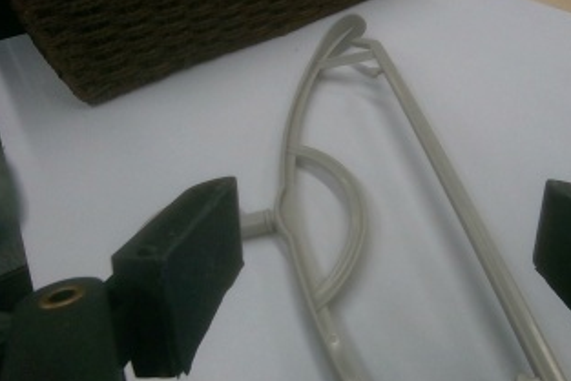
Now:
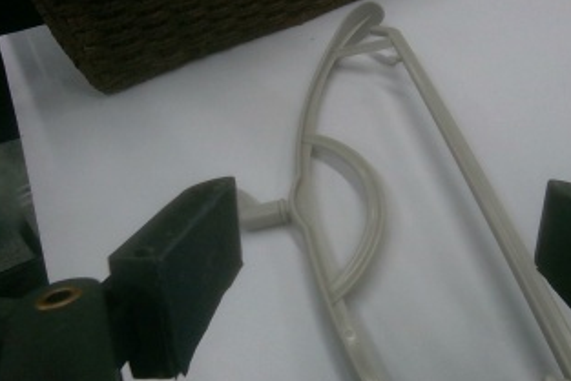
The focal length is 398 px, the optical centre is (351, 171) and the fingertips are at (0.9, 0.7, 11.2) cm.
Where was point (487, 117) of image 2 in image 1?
[466, 127]
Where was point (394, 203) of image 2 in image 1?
[376, 212]
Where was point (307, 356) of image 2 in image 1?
[292, 361]
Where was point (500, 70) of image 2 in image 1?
[479, 81]
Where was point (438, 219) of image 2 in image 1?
[418, 227]
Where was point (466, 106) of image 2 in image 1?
[445, 116]
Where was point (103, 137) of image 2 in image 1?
[88, 148]
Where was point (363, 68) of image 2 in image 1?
[346, 79]
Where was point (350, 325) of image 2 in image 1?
[334, 330]
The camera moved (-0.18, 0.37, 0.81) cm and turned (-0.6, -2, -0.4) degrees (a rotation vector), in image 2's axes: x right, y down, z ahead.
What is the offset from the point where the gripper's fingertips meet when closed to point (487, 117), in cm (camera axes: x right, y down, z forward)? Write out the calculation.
Match in image 1: (466, 127)
Lens distortion: small
Without the rotation = (466, 127) rotated by (0.6, 2, 0.4) degrees = (482, 123)
Parallax in y = 123 - 117 = 6 px, too small to triangulate
Depth by eye ~ 27.5 cm
Right of the camera = (x - centre x) * depth / focal length = (487 - 351) * 27.5 / 398 = 9.4 cm
Down from the camera = (y - centre y) * depth / focal length = (117 - 171) * 27.5 / 398 = -3.7 cm
From the fingertips = (right, down, depth) - fingertips = (9.4, -3.7, 27.5) - (0.9, 0.7, 11.2) = (8.5, -4.4, 16.3) cm
Between the fingers? no
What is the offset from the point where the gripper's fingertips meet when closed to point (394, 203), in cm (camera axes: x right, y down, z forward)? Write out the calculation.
Match in image 1: (376, 212)
Lens distortion: small
Without the rotation = (376, 212) rotated by (0.6, 2, 0.4) degrees = (390, 208)
Parallax in y = 208 - 203 = 5 px, too small to triangulate
Depth by eye ~ 22.8 cm
Right of the camera = (x - centre x) * depth / focal length = (394 - 351) * 22.8 / 398 = 2.5 cm
Down from the camera = (y - centre y) * depth / focal length = (203 - 171) * 22.8 / 398 = 1.8 cm
From the fingertips = (right, down, depth) - fingertips = (2.5, 1.8, 22.8) - (0.9, 0.7, 11.2) = (1.6, 1.1, 11.6) cm
Between the fingers? no
